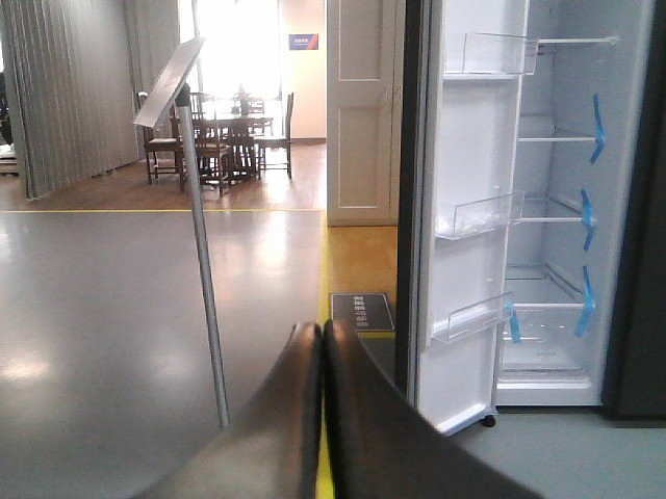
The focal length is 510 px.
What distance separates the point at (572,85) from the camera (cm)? 175
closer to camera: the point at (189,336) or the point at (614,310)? point at (614,310)
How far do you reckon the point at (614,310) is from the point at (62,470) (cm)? 168
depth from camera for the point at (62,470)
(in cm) 147
